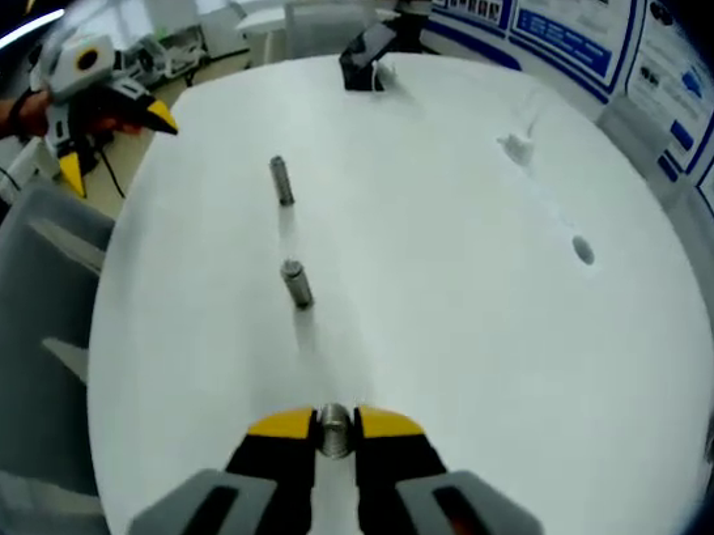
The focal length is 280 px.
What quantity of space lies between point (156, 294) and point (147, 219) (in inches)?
4.85

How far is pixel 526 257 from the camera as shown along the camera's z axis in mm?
251

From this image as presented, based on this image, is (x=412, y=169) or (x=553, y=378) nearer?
(x=553, y=378)

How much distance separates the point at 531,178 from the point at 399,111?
22.7 centimetres

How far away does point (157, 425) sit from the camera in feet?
0.511

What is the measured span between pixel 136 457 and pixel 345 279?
0.839 feet

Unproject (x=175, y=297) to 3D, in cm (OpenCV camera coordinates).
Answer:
(-17.0, 2.7, 21.8)

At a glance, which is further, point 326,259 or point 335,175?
point 335,175

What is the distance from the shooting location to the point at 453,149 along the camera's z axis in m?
0.337

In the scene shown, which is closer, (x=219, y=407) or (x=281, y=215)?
(x=219, y=407)

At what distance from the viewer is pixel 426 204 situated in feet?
0.918

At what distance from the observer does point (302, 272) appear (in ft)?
0.578

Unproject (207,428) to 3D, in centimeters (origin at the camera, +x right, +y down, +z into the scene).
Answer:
(-11.4, 12.4, 16.2)

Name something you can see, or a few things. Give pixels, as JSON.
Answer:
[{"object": "chair", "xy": [33, 349]}]

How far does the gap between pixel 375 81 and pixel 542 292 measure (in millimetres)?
441

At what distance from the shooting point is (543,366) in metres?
0.193

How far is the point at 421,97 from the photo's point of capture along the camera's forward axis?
0.425 meters

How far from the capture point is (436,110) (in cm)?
39.9
